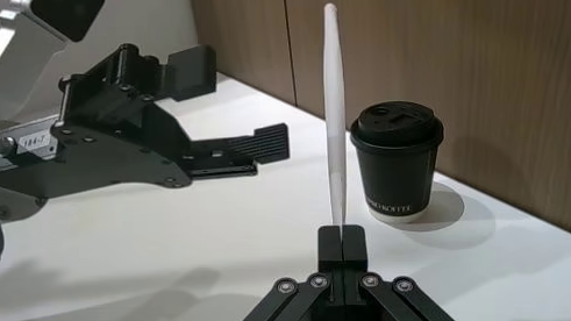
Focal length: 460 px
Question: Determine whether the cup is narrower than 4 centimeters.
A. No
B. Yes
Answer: A

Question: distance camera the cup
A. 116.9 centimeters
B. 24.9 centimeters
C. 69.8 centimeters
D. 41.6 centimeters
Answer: D

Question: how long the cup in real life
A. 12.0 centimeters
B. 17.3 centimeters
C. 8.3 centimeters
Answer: A

